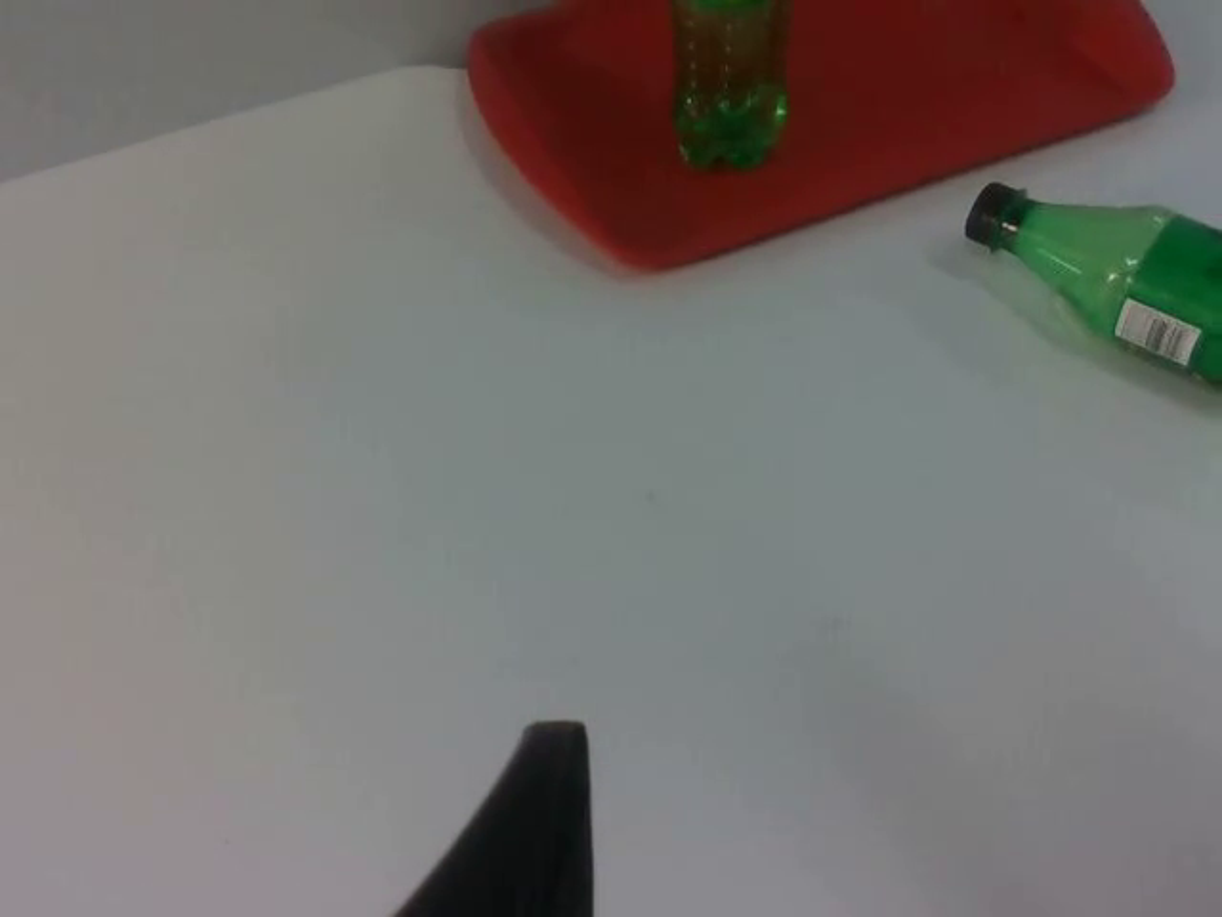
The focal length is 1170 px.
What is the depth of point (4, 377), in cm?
57.9
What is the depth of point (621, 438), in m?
0.532
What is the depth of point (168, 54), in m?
0.666
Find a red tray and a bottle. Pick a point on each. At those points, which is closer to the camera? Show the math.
Red tray: at (913, 90), depth ≈ 68.8 cm
Bottle: at (1135, 268), depth ≈ 51.2 cm
Compare the depths: 51.2 < 68.8
Closer to the camera: bottle
